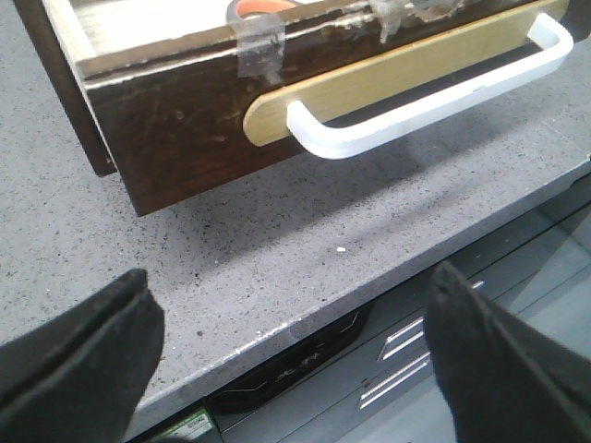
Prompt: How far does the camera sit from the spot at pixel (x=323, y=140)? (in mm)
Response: 182mm

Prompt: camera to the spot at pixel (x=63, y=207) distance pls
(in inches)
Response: 14in

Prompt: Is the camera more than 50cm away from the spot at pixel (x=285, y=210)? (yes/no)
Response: No

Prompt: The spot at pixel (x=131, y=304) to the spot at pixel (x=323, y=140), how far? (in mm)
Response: 110mm

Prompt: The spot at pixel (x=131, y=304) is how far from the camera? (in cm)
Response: 9cm

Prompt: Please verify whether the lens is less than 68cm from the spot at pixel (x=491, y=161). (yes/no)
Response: Yes

